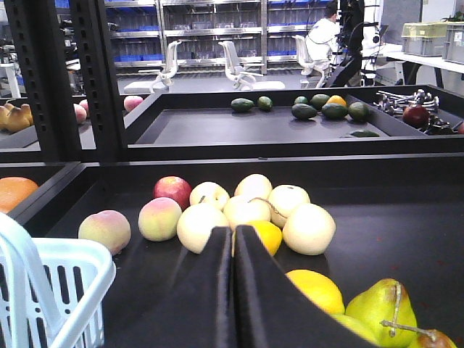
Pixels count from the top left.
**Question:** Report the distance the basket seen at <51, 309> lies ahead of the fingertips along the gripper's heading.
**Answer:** 102 millimetres in the pointing direction.

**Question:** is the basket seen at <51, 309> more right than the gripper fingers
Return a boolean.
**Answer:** false

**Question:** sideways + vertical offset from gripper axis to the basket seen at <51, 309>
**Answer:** Go 126 millimetres to the left and 118 millimetres down.

